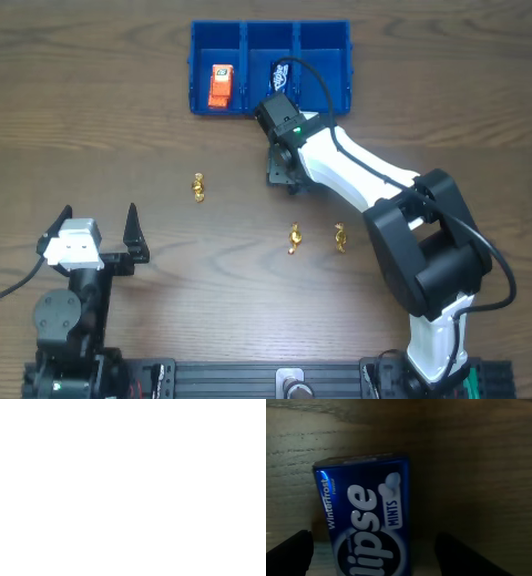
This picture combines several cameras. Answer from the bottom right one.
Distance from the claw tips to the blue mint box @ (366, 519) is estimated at 1.7 cm.
